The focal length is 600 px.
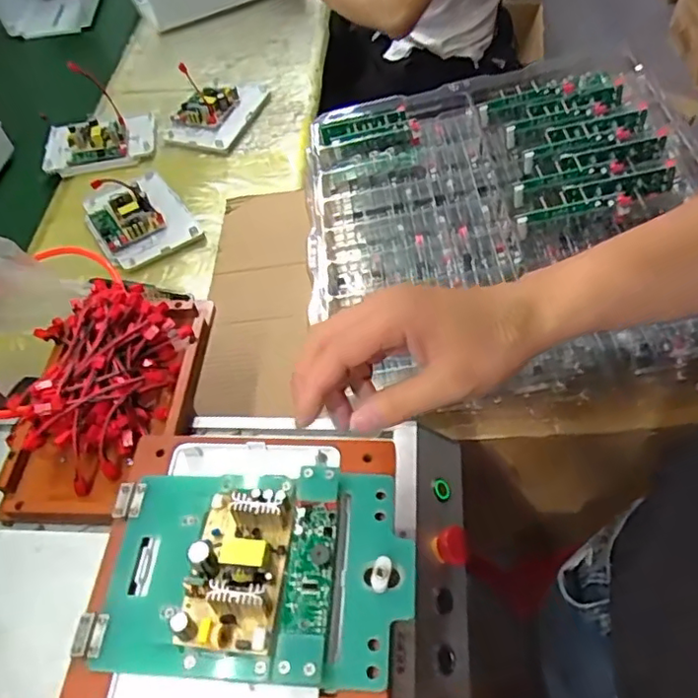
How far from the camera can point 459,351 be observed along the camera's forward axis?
32.6 cm

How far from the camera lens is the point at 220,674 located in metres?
0.366

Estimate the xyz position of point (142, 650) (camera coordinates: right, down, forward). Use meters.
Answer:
(-0.129, 0.189, 0.375)

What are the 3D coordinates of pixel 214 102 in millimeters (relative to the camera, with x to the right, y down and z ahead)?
(-235, -431, 1047)

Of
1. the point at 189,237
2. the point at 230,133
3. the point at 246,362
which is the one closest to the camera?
the point at 246,362

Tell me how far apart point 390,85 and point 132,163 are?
2.243 ft

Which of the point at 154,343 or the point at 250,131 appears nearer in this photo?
the point at 154,343

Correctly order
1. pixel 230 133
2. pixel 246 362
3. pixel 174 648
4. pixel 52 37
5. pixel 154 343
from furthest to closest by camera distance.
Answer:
pixel 52 37, pixel 230 133, pixel 246 362, pixel 154 343, pixel 174 648

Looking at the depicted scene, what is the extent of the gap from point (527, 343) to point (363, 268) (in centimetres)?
27.8

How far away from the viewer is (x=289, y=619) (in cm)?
37.5

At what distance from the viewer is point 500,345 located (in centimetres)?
33.0

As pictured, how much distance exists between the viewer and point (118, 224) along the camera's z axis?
2.920ft

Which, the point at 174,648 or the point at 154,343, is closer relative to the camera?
the point at 174,648

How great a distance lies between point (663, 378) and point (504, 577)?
517mm

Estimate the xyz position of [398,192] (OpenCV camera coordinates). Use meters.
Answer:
(0.052, -0.164, 0.630)

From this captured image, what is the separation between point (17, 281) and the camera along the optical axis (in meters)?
0.684

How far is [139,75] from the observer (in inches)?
46.12

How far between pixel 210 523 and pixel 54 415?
181 mm

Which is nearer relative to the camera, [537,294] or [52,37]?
[537,294]

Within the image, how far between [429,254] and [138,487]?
1.119ft

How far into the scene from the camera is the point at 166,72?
116.5 cm

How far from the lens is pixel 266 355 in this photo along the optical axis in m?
0.714

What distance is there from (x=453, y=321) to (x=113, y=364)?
336mm
